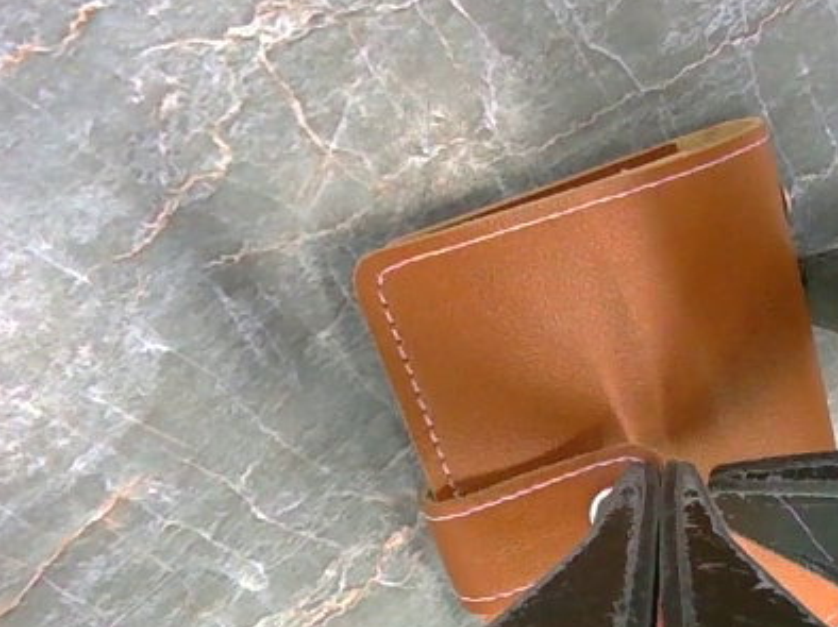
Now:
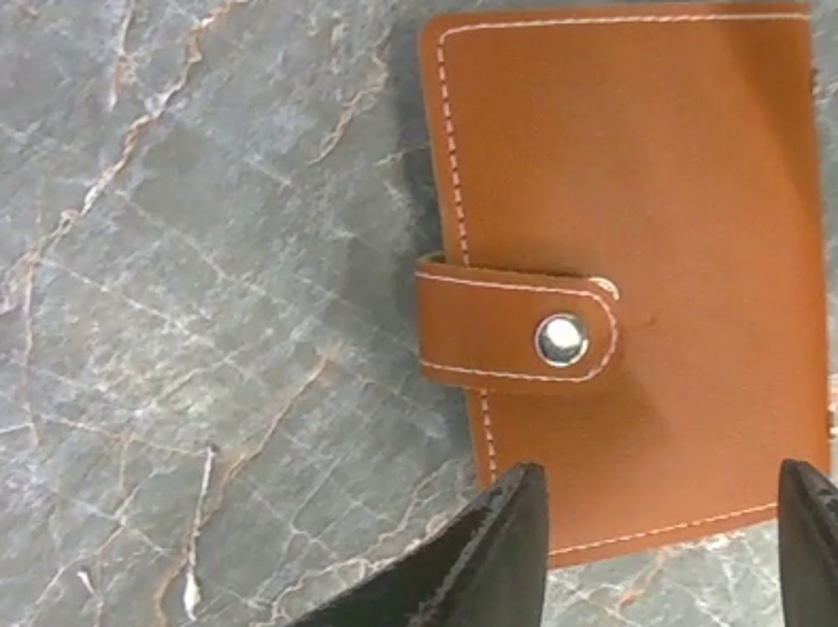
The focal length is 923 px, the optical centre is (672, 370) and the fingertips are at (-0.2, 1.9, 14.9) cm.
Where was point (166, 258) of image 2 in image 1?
out of view
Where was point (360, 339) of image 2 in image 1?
[165, 472]
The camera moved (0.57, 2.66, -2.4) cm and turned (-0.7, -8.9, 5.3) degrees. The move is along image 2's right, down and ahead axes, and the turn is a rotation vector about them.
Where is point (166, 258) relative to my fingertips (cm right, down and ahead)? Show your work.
Same point in image 1: out of view, so can't triangulate
Depth by eye ≈ 16.3 cm
Right of the camera = (x - centre x) * depth / focal length = (166 - 672) * 16.3 / 923 = -8.9 cm
Down from the camera = (y - centre y) * depth / focal length = (258 - 370) * 16.3 / 923 = -2.0 cm
From the fingertips = (right, down, depth) - fingertips = (-8.9, -2.0, 16.3) - (-0.2, 1.9, 14.9) = (-8.7, -3.9, 1.4) cm
Between the fingers? no
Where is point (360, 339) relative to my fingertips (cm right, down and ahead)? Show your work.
Same point in image 1: (165, 472)
Lens distortion: small
With the camera's turn undone = (165, 472) rotated by (0.7, 8.9, -5.3) degrees = (349, 491)
Disparity in y = 491 - 339 = 152 px
Pixels from centre = 491 - 370 = 121 px
Depth = (focal length * move down - pixels from centre * move ahead) / disparity = (923 * 2.66 - 121 * (-2.4)) / 152 = (2455.18 - (-290.4)) / 152 = 2745.58 / 152 = 18.1 cm
Right of the camera = (x - centre x) * depth / focal length = (360 - 672) * 18.1 / 923 = -6.1 cm
Down from the camera = (y - centre y) * depth / focal length = (339 - 370) * 18.1 / 923 = -0.6 cm
From the fingertips = (right, down, depth) - fingertips = (-6.1, -0.6, 18.1) - (-0.2, 1.9, 14.9) = (-5.9, -2.5, 3.2) cm
Between the fingers? no
